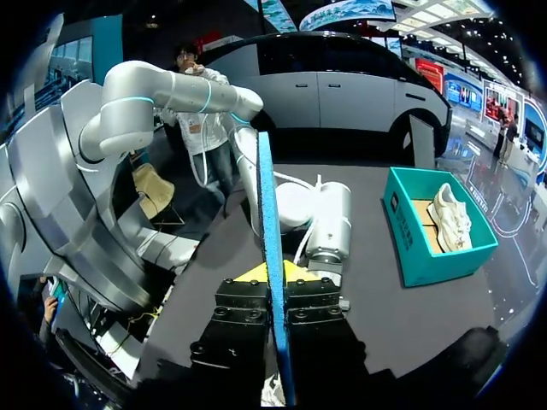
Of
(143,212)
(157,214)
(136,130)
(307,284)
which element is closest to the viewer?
(307,284)

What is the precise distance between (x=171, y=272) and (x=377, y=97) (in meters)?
2.713

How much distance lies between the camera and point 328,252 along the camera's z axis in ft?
1.125

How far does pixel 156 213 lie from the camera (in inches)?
59.75

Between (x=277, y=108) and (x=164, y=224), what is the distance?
2057 millimetres

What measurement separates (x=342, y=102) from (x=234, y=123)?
2.058 metres

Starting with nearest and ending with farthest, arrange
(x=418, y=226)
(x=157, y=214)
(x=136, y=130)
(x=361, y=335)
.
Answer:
(x=136, y=130) < (x=361, y=335) < (x=418, y=226) < (x=157, y=214)

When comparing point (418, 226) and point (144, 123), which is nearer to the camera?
point (144, 123)

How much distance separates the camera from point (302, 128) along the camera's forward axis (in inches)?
95.16

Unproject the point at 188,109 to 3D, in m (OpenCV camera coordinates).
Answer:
(-0.218, -0.214, 0.371)

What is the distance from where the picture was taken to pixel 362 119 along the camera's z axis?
2.096 meters

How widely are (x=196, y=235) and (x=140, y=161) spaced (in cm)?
115.7

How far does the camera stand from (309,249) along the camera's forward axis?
363 mm

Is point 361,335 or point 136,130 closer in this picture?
point 136,130

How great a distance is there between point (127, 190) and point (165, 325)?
906 mm

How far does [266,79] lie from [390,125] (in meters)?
1.814

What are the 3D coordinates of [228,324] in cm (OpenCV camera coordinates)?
(-2.1, 5.6, 6.3)

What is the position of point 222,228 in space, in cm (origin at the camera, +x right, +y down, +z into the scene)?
(-18.9, 11.0, 60.2)

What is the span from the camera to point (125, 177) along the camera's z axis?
80.6 centimetres

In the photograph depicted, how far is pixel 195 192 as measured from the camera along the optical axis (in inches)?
88.62

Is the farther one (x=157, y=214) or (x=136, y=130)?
(x=157, y=214)

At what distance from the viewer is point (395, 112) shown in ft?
6.169

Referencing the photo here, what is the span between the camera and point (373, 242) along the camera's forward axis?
470mm
